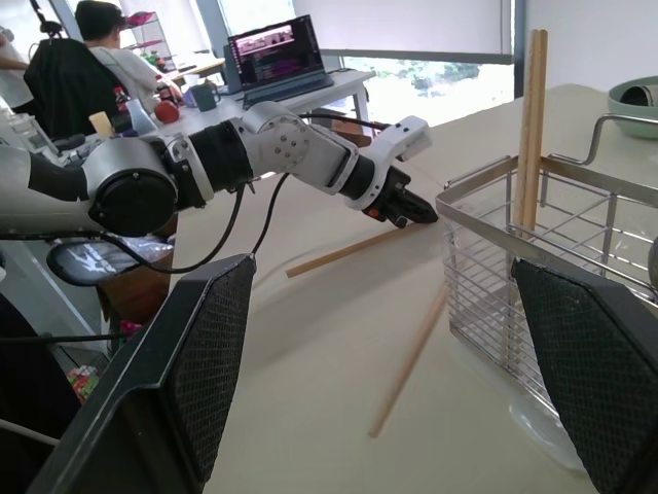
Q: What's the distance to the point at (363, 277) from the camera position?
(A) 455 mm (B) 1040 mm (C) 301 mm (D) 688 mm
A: A
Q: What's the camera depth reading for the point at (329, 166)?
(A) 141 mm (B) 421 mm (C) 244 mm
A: B
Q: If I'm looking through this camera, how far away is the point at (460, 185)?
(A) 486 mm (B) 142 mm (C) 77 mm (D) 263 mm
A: D
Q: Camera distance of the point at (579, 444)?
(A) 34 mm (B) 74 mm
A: B
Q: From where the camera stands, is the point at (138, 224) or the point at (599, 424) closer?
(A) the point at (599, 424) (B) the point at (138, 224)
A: A
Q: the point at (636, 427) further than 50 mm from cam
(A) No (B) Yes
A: B
